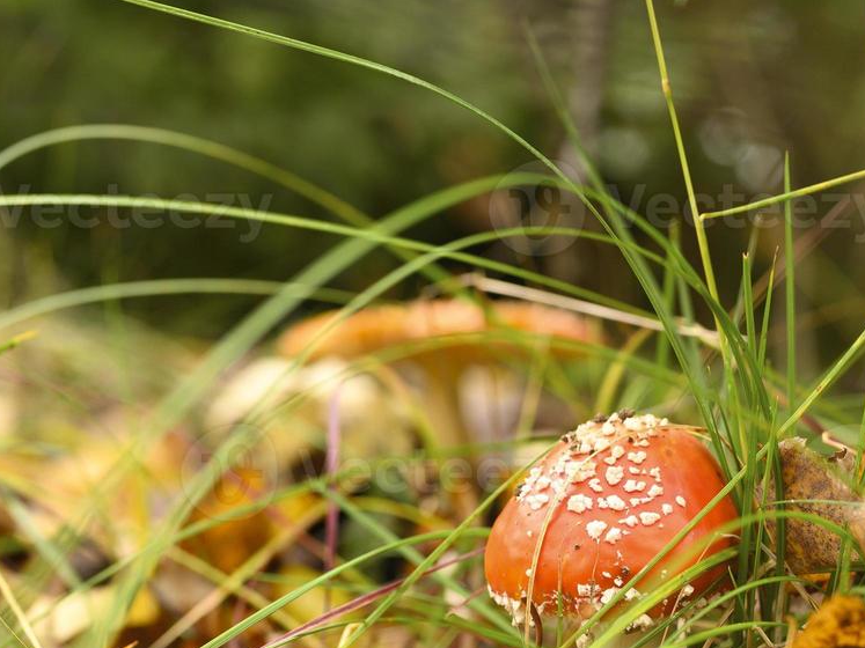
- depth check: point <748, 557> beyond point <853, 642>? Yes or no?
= yes
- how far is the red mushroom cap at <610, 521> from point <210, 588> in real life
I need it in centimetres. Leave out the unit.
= 17
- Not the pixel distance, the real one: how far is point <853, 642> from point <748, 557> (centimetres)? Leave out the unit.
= 5
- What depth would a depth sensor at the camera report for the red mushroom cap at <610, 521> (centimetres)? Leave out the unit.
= 33
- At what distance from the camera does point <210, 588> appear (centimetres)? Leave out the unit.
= 45
